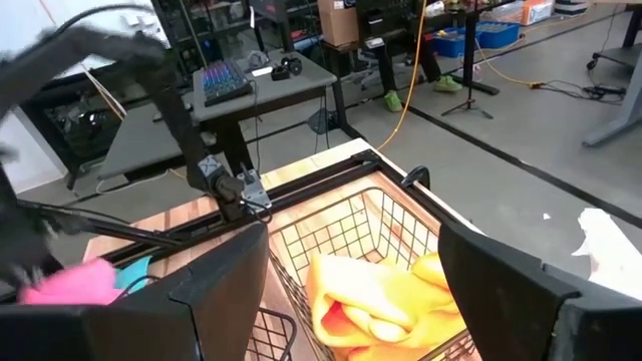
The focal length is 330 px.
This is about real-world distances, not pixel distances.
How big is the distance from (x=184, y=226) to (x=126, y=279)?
158mm

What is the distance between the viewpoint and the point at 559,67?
129.75 inches

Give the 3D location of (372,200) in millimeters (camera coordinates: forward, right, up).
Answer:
(746, 104, -43)

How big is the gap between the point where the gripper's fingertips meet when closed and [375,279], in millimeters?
387

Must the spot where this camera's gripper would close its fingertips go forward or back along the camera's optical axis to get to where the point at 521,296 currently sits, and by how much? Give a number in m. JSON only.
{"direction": "back", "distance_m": 0.041}

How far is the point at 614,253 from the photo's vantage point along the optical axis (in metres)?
0.243

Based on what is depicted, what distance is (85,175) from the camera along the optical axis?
10.590 ft

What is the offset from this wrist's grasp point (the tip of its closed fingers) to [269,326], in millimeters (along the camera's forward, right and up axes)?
(419, -104, -217)

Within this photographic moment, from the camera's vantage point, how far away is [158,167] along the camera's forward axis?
1040 mm

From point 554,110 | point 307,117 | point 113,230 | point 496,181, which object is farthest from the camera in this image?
point 307,117

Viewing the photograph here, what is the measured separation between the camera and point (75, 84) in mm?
3007

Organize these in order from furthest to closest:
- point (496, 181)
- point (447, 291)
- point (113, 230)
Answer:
1. point (496, 181)
2. point (113, 230)
3. point (447, 291)

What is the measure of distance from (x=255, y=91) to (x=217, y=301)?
44.40 inches

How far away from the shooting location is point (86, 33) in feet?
1.469

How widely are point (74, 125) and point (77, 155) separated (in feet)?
0.995

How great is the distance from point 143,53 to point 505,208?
1.939 metres

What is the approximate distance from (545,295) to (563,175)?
2409mm

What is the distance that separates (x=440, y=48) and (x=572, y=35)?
1.619 meters

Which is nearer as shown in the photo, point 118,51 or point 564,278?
point 564,278

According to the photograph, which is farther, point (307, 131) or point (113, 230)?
point (307, 131)

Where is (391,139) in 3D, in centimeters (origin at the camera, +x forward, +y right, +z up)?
(275.8, 54.5, 34.9)

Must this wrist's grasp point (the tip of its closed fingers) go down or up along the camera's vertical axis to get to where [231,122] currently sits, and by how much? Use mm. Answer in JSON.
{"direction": "up", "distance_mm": 208}

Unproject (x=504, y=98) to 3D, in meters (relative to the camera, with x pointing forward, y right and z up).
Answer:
(3.010, 1.641, 0.766)

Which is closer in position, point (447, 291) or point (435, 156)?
point (447, 291)

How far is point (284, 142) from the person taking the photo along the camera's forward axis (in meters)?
3.047

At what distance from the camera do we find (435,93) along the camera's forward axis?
3.386 metres

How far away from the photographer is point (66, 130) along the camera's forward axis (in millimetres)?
3152
